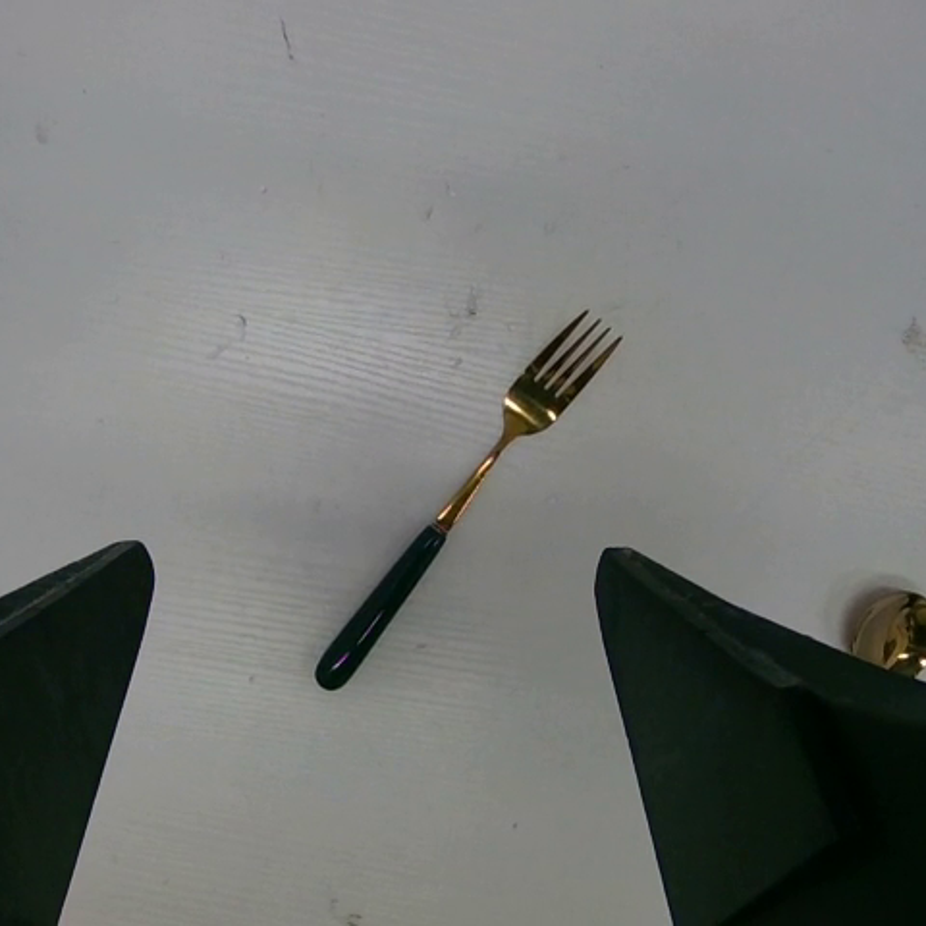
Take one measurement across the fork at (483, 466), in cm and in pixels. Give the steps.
Actual size ≈ 19.0 cm
Opposite edges: (314, 675), (599, 323)
Apparent size = √((599 - 314)² + (675 - 323)²) = 453 px
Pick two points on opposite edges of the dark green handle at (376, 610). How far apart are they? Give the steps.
Actual size ≈ 8.3 cm
Opposite edges: (322, 687), (436, 527)
Apparent size = √((436 - 322)² + (687 - 527)²) = 196 px
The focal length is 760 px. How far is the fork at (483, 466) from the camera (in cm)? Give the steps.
Distance = focal length × actual size / apparent size = 760 × 19.0 / 453 = 31.9 cm
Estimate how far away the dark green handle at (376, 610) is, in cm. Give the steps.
Distance = focal length × actual size / apparent size = 760 × 8.3 / 196 = 32.2 cm
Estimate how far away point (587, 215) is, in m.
0.311
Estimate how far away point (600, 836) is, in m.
0.334
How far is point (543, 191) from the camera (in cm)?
31.0
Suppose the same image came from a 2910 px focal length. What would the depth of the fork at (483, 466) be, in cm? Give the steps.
Distance = focal length × actual size / apparent size = 2910 × 19.0 / 453 = 122.1 cm
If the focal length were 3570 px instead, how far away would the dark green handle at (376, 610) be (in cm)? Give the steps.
Distance = focal length × actual size / apparent size = 3570 × 8.3 / 196 = 151.2 cm
